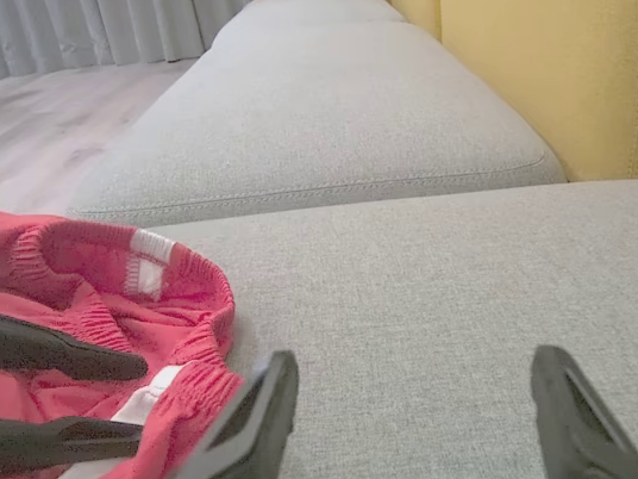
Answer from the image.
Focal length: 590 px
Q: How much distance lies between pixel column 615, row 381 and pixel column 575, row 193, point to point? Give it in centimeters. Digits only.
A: 23.4
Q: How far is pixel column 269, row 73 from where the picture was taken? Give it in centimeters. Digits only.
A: 100.0
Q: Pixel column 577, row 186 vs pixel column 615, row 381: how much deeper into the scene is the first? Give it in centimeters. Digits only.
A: 22.2
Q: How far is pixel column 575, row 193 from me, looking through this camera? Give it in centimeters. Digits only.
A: 43.2
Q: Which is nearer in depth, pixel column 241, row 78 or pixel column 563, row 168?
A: pixel column 563, row 168
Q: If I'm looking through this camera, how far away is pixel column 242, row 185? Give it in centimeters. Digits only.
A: 63.1
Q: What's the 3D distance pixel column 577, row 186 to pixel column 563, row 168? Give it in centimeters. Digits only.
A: 24.2
